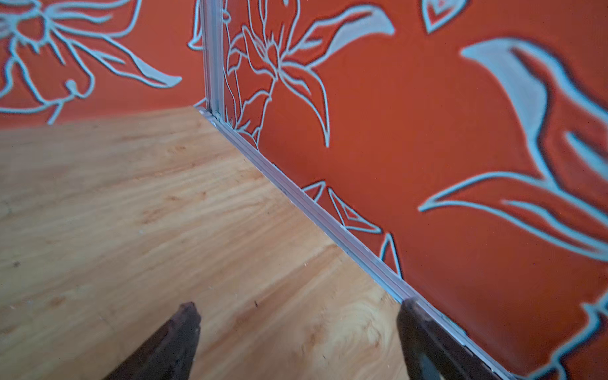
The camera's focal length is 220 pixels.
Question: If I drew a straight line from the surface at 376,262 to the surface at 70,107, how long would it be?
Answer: 0.595 m

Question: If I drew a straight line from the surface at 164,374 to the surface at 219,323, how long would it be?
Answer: 0.150 m

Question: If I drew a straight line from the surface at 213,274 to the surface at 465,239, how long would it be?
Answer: 0.287 m

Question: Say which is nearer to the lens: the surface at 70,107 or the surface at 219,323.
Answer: the surface at 219,323

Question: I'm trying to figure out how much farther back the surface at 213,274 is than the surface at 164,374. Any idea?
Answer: 0.165 m

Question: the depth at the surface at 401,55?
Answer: 0.247 m

